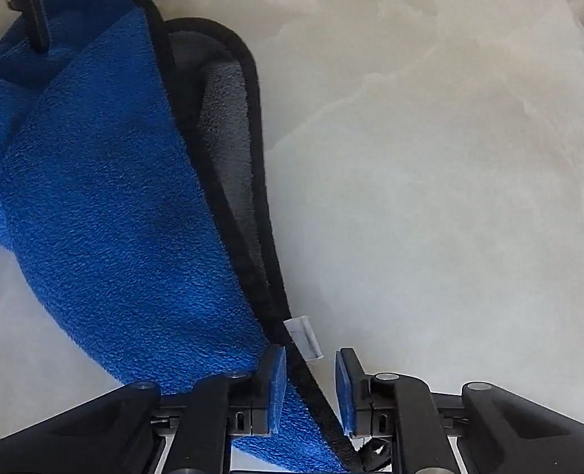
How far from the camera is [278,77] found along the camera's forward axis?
233 mm

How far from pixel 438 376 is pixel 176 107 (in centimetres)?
18.4

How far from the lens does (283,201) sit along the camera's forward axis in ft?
0.68

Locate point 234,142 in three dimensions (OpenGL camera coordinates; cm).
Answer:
(-2.7, 4.4, -19.0)

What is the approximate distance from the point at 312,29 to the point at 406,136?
3.75 inches

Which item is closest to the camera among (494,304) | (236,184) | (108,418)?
(108,418)

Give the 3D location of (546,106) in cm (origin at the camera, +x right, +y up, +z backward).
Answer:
(20.4, 11.0, -28.3)

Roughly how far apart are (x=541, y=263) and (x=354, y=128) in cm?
14.5

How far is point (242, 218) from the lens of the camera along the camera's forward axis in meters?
0.18

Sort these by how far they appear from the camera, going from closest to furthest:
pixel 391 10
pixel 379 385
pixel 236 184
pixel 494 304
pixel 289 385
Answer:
1. pixel 379 385
2. pixel 289 385
3. pixel 236 184
4. pixel 494 304
5. pixel 391 10

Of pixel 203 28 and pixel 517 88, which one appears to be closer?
pixel 203 28

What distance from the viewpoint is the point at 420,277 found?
8.32 inches

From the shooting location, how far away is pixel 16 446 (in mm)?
52

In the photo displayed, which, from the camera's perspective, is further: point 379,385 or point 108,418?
point 379,385

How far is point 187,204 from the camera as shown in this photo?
17.2 cm

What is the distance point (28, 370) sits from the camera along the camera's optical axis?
0.16m

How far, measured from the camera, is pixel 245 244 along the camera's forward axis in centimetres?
17.3

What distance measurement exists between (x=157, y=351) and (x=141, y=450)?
0.311 feet

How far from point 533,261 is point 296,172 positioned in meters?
0.16

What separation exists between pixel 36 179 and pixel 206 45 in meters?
0.11

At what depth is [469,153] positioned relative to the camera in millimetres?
245

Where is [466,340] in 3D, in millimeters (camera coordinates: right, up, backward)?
(93, -55, -205)
